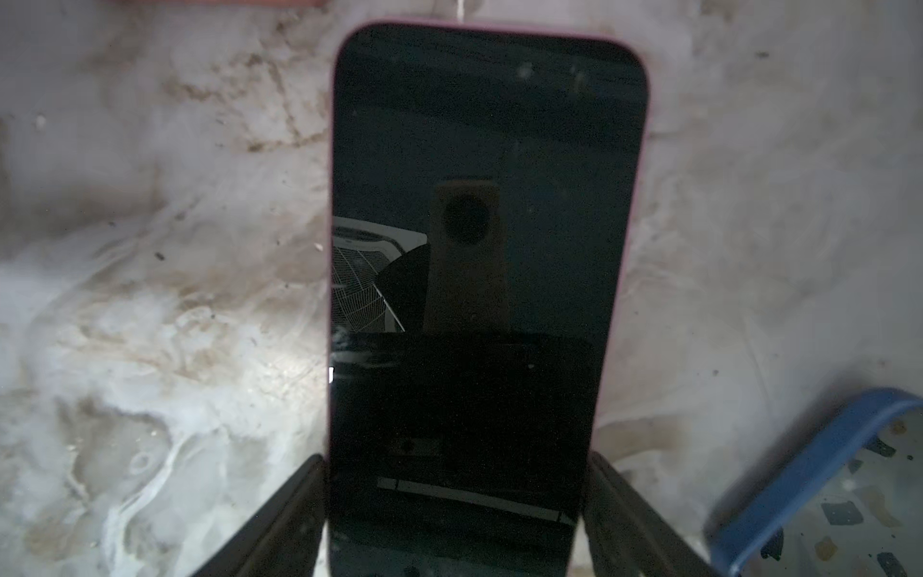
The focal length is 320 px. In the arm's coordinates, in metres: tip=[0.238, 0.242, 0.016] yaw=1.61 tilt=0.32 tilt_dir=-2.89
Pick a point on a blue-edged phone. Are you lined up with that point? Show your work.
Blue-edged phone: at (799, 489)
Where the gripper would land: (452, 470)
Offset right in the image: about 0.094 m
Offset up in the image: about 0.000 m
Image right, in the arm's axes = (cos(yaw), sin(yaw)) = (cos(1.61), sin(1.61)) = (-0.039, 0.999)
Image up, in the arm's axes = (-sin(yaw), cos(yaw)) = (-0.999, -0.039)
Move = offset right * image right + offset up * image up = 0.094 * (-0.039, 0.999) + 0.000 * (-0.999, -0.039) = (-0.004, 0.094) m
New position = tip + move = (0.238, 0.242) + (-0.004, 0.094) = (0.234, 0.336) m
Length of the move = sqrt((-0.004)^2 + 0.094^2) = 0.094 m
Lined up (within 0.02 m)? 0.094 >= 0.02, so no
